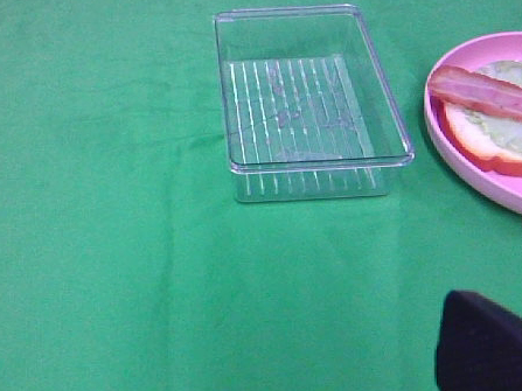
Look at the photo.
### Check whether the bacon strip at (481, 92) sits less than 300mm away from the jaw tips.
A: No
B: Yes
A

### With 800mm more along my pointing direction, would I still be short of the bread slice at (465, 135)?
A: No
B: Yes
A

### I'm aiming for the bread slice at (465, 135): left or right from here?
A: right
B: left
A

